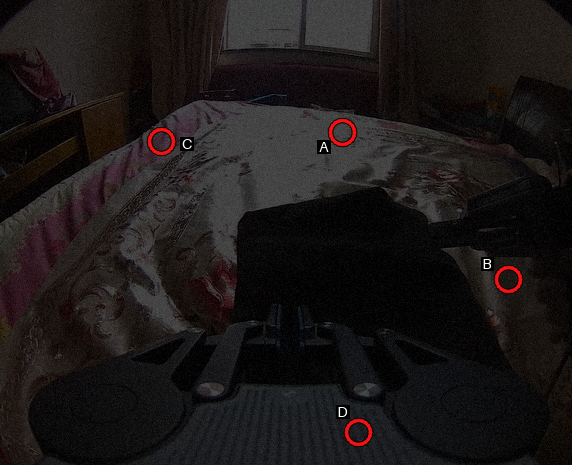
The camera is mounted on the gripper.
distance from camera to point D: 46 mm
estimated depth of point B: 262 mm
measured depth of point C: 634 mm
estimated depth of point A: 734 mm
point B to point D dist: 345 mm
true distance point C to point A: 521 mm
